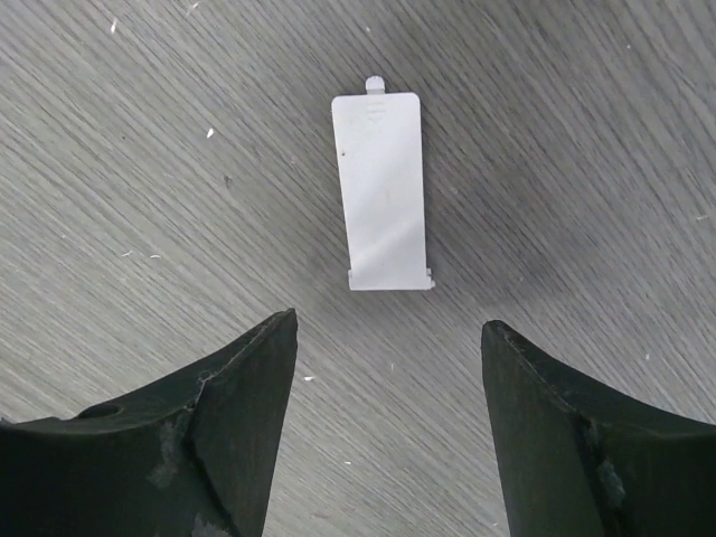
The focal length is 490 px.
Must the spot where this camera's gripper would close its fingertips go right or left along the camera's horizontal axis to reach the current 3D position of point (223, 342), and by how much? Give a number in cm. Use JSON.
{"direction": "left", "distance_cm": 5.9}

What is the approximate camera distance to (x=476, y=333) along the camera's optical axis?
0.166 metres

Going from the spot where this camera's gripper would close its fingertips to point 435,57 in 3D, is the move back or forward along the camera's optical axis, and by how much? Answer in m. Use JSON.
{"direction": "back", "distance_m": 0.025}

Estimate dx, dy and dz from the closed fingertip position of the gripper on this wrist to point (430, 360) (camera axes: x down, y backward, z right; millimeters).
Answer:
(16, -26, 17)

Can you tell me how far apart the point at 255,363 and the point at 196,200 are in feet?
0.233

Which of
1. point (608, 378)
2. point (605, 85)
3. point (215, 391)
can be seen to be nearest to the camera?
point (215, 391)

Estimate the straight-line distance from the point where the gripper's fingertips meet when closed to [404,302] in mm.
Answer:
17

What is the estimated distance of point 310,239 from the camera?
0.157 meters

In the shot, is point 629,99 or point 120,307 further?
point 120,307

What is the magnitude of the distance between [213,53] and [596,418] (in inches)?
4.95

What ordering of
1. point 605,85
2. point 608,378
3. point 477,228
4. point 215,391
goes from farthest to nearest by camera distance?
1. point 608,378
2. point 477,228
3. point 605,85
4. point 215,391

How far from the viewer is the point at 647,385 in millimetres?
167

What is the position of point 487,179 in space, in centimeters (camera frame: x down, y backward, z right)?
(-2.6, -13.8, 3.8)

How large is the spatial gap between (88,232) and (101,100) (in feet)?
0.151

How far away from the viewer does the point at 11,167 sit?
0.520 ft

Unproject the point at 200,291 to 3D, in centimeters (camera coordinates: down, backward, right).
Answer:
(0.8, -17.3, -5.4)

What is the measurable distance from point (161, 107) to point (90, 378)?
0.397 feet

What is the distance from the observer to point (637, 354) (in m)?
0.161

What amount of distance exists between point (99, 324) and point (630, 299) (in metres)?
0.189

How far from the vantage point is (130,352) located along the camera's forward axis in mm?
193

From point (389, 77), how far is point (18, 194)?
0.125 metres

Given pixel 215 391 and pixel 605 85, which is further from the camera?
pixel 605 85

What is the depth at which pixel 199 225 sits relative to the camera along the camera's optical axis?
160 millimetres

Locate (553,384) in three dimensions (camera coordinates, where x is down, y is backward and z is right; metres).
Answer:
(0.021, -0.087, 0.036)

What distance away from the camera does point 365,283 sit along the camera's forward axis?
6.34 inches

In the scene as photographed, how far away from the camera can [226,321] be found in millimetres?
178
